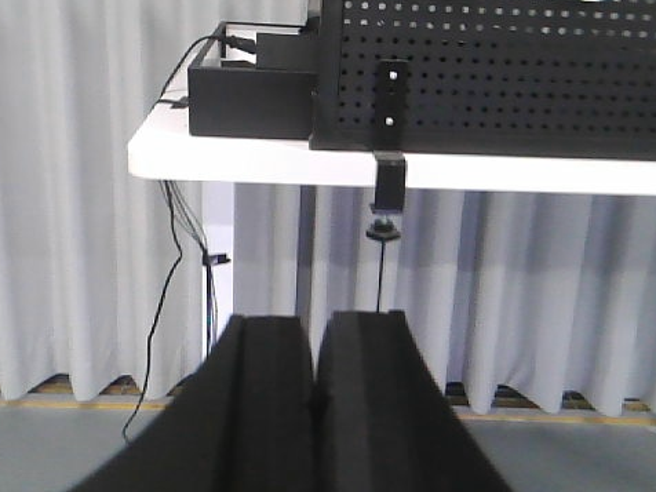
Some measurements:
Query: From the camera's viewpoint, is the surface at (259, 139) closer in than the surface at (401, 487)?
Result: nope
Query: Estimate the camera's range to the surface at (598, 90). Roughly is fine. Answer in a sentence.
Result: The estimated depth of the surface at (598, 90) from the camera is 26 inches.
Query: Camera distance of the surface at (160, 204)? Roughly is fine. Answer in a sentence.
Result: From the viewpoint of this photo, the surface at (160, 204) is 57 inches away.
Query: Depth of the surface at (426, 144) from the viewer? Roughly is fine. Answer in a sentence.
Result: The estimated depth of the surface at (426, 144) from the camera is 27 inches.
Query: Need the farther of the surface at (524, 120) and the surface at (155, 240) from the camera. Answer in a sentence.
Result: Comparing the surface at (524, 120) with the surface at (155, 240), the object at greater depth is the surface at (155, 240).
Query: How much distance lies between the surface at (524, 120) and the surface at (426, 144), point to point? Roughly is fine. Answer in a sentence.
Result: The estimated distance from the surface at (426, 144) to the surface at (524, 120) is 4 inches.
